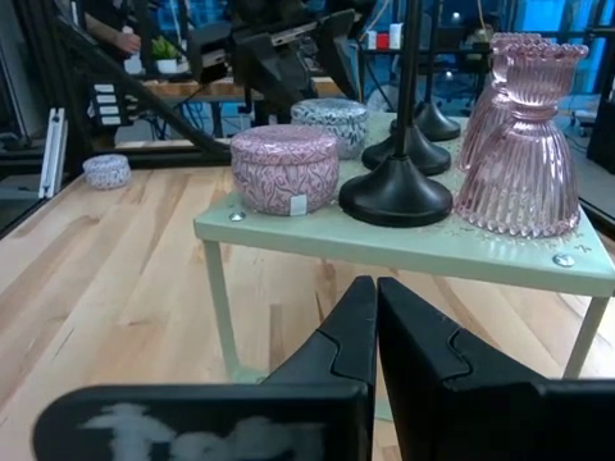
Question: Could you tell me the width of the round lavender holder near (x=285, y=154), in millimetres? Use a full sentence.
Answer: The real width of the round lavender holder near (x=285, y=154) is roughly 60 millimetres.

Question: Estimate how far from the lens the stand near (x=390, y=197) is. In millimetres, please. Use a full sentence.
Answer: The camera sees the stand near (x=390, y=197) at a depth of 229 millimetres.

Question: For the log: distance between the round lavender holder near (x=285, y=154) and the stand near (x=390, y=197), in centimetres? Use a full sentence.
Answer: The round lavender holder near (x=285, y=154) and the stand near (x=390, y=197) sit about 6.1 centimetres from each other.

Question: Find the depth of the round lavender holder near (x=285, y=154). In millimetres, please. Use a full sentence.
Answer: The estimated depth of the round lavender holder near (x=285, y=154) from the camera is 218 millimetres.

